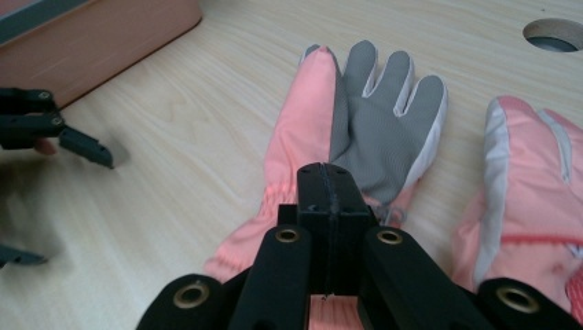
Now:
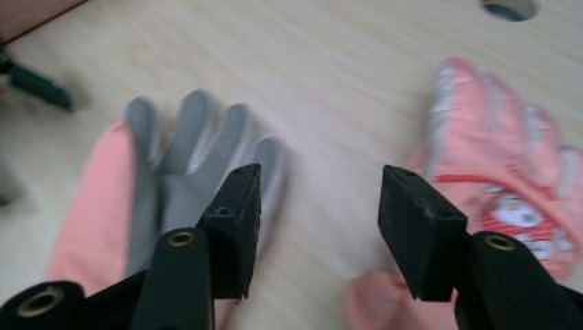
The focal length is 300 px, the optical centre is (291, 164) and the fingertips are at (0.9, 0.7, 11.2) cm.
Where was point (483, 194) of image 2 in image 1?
[569, 259]
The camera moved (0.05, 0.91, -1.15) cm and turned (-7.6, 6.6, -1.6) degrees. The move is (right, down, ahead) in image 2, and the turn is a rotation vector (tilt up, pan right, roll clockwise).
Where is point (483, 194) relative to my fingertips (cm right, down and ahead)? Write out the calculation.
In image 1: (569, 259)
Lens distortion: small
Without the rotation = (569, 259) rotated by (7.6, -6.6, 1.6) degrees = (502, 217)
Shift in y = 217 − 194 = 23 px
Pixels from centre = 217 − 164 = 53 px
Depth = (focal length × move down − pixels from centre × move ahead) / shift = (300 × 0.91 − 53 × (-1.15)) / 23 = (273 − (-60.95)) / 23 = 333.95 / 23 = 14.5 cm
Right of the camera = (x − centre x) × depth / focal length = (483 − 291) × 14.5 / 300 = 9.3 cm
Down from the camera = (y − centre y) × depth / focal length = (194 − 164) × 14.5 / 300 = 1.4 cm
From the fingertips = (right, down, depth) − fingertips = (9.3, 1.4, 14.5) − (0.9, 0.7, 11.2) = (8.4, 0.7, 3.3) cm
Between the fingers? no
